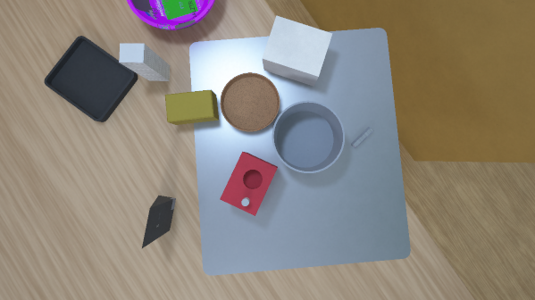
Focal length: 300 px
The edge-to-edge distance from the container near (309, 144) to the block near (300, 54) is 3.1 centimeters.
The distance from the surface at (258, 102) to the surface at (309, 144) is 9.0 centimeters.
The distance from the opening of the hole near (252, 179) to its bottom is 1.3 centimeters.
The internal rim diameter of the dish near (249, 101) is 7.7 centimeters.
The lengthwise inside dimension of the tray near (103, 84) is 9.0 centimeters.
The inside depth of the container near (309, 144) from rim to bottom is 4.7 centimeters.
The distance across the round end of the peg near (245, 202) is 0.9 centimeters.
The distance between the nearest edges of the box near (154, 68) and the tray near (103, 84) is 1.6 centimeters.
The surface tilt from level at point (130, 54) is 0 degrees.
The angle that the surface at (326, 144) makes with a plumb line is 90 degrees.
